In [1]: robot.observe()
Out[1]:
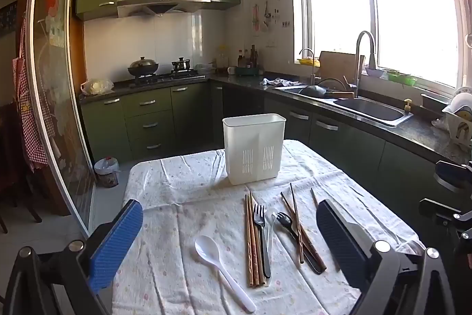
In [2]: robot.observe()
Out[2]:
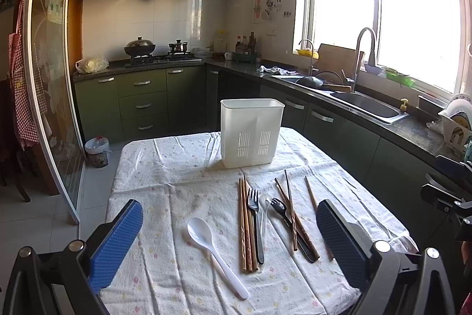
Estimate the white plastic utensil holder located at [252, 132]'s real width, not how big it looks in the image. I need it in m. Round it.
0.14

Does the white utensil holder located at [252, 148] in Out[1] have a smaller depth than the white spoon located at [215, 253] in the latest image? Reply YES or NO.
NO.

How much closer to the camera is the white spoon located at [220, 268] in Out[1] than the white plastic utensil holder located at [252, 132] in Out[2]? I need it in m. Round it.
0.19

